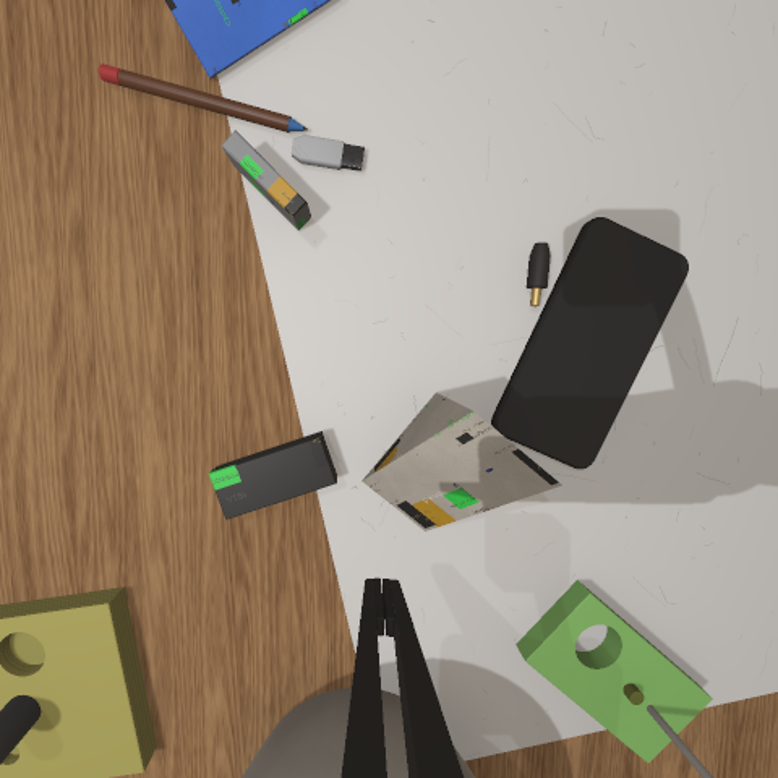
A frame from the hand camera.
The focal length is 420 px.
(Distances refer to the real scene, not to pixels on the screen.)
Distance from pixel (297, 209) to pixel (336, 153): 4.7cm
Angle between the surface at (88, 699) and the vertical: 90°
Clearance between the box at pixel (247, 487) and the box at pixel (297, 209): 12.1cm
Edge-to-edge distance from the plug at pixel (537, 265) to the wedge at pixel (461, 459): 7.5cm
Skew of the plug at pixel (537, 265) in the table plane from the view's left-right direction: 86°
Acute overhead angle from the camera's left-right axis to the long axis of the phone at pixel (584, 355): 66°
